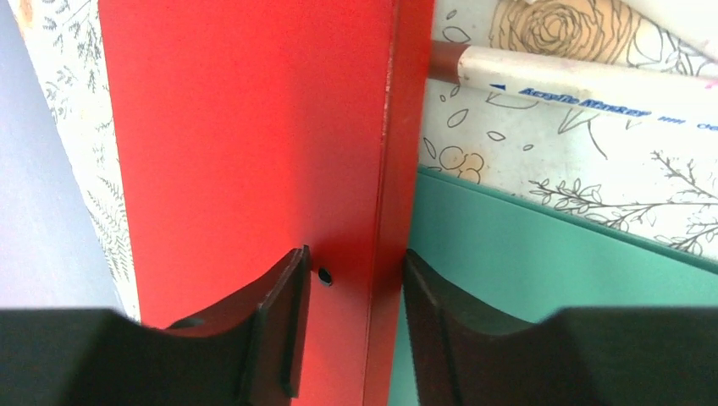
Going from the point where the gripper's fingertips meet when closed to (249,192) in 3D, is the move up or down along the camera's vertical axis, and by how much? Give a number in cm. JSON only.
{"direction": "up", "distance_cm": 2.5}

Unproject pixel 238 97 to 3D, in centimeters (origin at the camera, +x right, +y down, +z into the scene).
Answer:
(-4.7, -4.2, 13.8)

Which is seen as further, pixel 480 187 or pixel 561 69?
pixel 480 187

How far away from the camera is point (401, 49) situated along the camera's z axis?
10.1 centimetres

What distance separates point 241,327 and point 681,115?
0.377ft

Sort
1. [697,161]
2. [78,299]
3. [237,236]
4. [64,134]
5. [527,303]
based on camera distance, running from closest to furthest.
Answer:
[697,161] → [527,303] → [237,236] → [64,134] → [78,299]

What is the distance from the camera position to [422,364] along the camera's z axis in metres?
0.088

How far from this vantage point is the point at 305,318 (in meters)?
0.119

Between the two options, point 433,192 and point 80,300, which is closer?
point 433,192

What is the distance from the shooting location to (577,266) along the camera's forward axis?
4.44 inches

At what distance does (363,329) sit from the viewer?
131 mm

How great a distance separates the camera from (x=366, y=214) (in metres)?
0.117

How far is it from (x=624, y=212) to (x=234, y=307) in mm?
114

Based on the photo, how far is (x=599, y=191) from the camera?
0.112m

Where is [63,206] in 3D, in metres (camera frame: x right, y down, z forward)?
(-0.289, 0.000, 0.350)

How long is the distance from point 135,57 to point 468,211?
169mm

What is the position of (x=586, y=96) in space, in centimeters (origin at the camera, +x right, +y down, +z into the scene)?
(6.3, -3.1, 10.1)

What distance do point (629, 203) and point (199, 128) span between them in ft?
0.532

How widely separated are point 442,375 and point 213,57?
0.446 feet

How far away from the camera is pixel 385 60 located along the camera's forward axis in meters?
0.100

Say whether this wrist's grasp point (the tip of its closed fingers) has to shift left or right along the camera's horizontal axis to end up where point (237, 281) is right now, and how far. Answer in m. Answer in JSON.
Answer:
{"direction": "left", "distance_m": 0.056}

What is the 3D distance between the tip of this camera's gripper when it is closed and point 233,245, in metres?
0.058

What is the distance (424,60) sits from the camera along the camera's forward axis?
0.358 feet

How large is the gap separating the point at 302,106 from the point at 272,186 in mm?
35

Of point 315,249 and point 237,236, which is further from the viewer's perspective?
point 237,236

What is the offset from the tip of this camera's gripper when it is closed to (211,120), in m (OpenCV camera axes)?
(-0.060, -0.055, 0.002)

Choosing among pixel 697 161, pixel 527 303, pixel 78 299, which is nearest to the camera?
pixel 697 161
